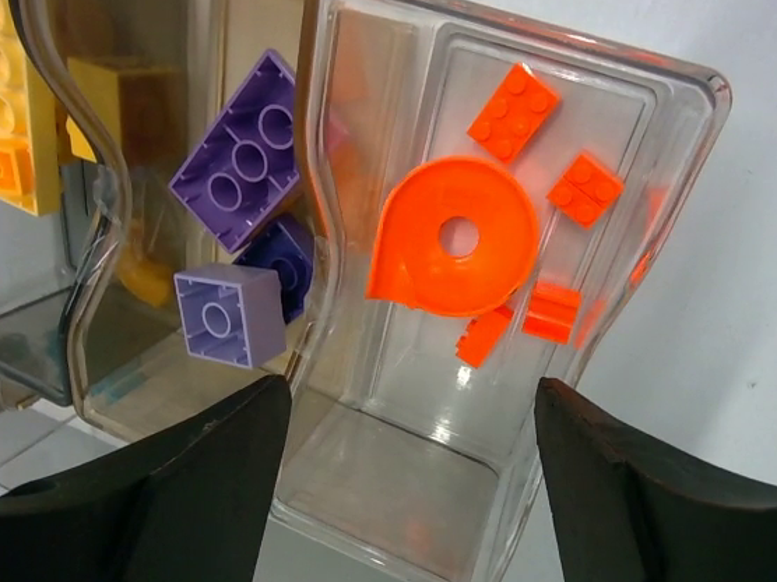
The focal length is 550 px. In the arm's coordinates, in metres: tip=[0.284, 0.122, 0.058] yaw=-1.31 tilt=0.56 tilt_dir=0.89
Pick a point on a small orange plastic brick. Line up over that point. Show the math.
Small orange plastic brick: at (521, 102)
Where the gripper would land: (465, 317)
Gap right in the image ≈ 0.016 m
Gap up in the image ≈ 0.071 m
Image right, in the arm's axes = (cos(yaw), sin(yaw)) = (cos(-1.31), sin(-1.31)) = (0.258, -0.966)
Image up, in the arm's axes = (-sin(yaw), cos(yaw)) = (0.966, 0.258)
Move = gap right · image right + gap up · image up = 0.016 · (0.258, -0.966) + 0.071 · (0.966, 0.258) = (0.073, 0.003) m
Target = tip + move = (0.284, 0.122) + (0.073, 0.003) = (0.357, 0.125) m
Length of the move = √(0.073² + 0.003²) = 0.073 m
Already lined up (within 0.02 m)? 0.073 ≥ 0.02, so no
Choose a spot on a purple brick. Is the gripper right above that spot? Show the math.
Purple brick: at (236, 176)
Where the gripper would land: (465, 317)
Gap right in the image ≈ -0.073 m
Gap up in the image ≈ 0.048 m
Image right, in the arm's axes = (cos(yaw), sin(yaw)) = (cos(-1.31), sin(-1.31)) = (0.258, -0.966)
Image up, in the arm's axes = (-sin(yaw), cos(yaw)) = (0.966, 0.258)
Move = gap right · image right + gap up · image up = -0.073 · (0.258, -0.966) + 0.048 · (0.966, 0.258) = (0.028, 0.083) m
Target = tip + move = (0.284, 0.122) + (0.028, 0.083) = (0.312, 0.205) m
Length of the move = √(0.028² + 0.083²) = 0.088 m
Lined up (within 0.02 m)? 0.088 ≥ 0.02, so no
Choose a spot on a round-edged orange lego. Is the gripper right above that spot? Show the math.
Round-edged orange lego: at (417, 274)
Where the gripper would land: (465, 317)
Gap right in the image ≈ -0.011 m
Gap up in the image ≈ 0.021 m
Image right, in the arm's axes = (cos(yaw), sin(yaw)) = (cos(-1.31), sin(-1.31)) = (0.258, -0.966)
Image up, in the arm's axes = (-sin(yaw), cos(yaw)) = (0.966, 0.258)
Move = gap right · image right + gap up · image up = -0.011 · (0.258, -0.966) + 0.021 · (0.966, 0.258) = (0.017, 0.016) m
Target = tip + move = (0.284, 0.122) + (0.017, 0.016) = (0.301, 0.138) m
Length of the move = √(0.017² + 0.016²) = 0.023 m
Lined up (within 0.02 m)? 0.023 ≥ 0.02, so no
